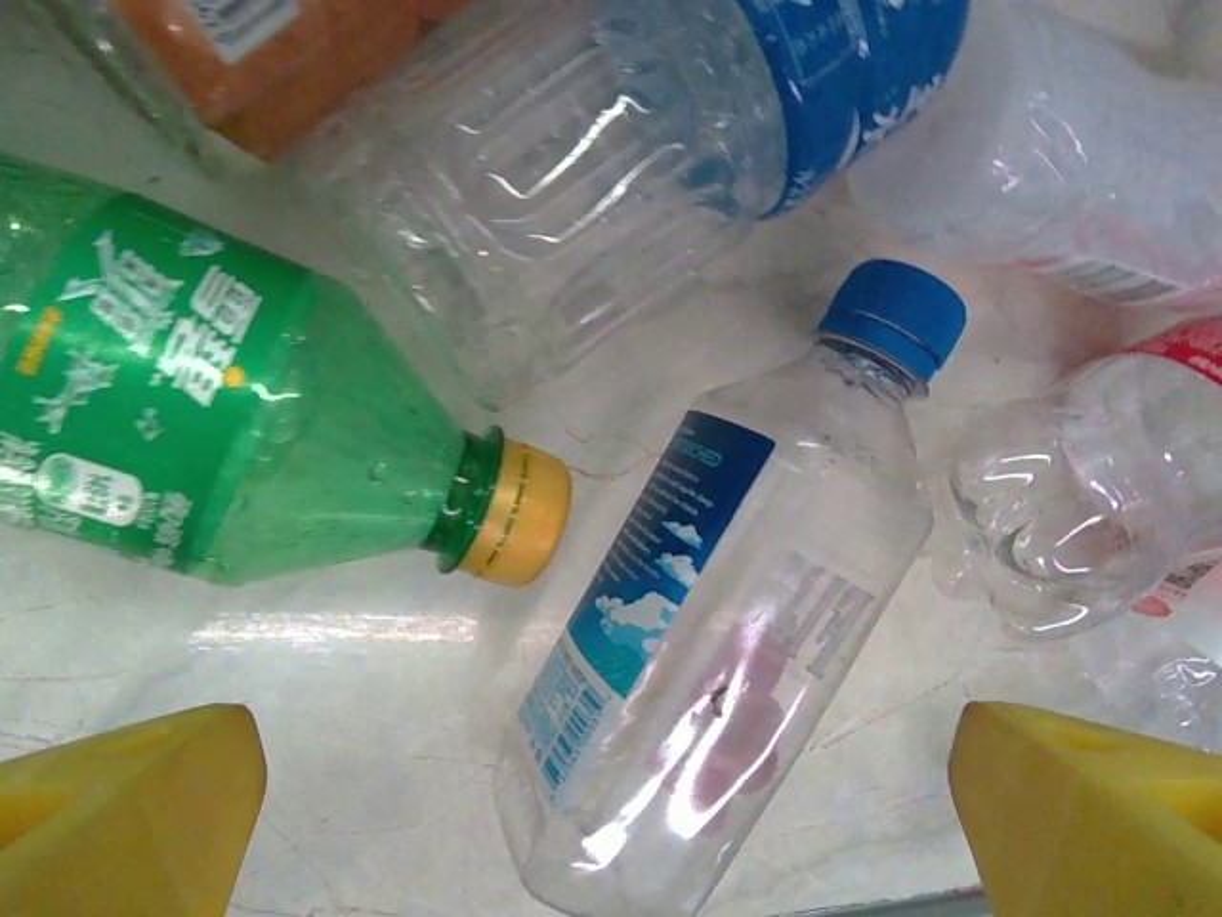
Question: Given a 70 millimetres finger opening, is the blue cap at x=892, y=306 narrow enough?
(a) No (b) Yes
Answer: (b)

Question: In the displayed image, does the blue cap at x=892, y=306 lie down or up relative to the blue-capped bottle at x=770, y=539?
(a) down (b) up
Answer: (b)

Question: The yellow bottle cap at x=516, y=545 doesn't move. Which direction in the frame, up or down, does the blue cap at x=892, y=306 have to travel to reach it?
(a) down (b) up
Answer: (a)

Question: Is the yellow bottle cap at x=516, y=545 narrow enough to fit between gripper fingers opened all the way to 40 millimetres?
(a) Yes (b) No
Answer: (a)

Question: From the camera's view, compared with the yellow bottle cap at x=516, y=545, is the blue-capped bottle right or left?
(a) right (b) left
Answer: (a)

Question: Given that the blue cap at x=892, y=306 won't move, must the yellow bottle cap at x=516, y=545 go left or right to reach it?
(a) right (b) left
Answer: (a)

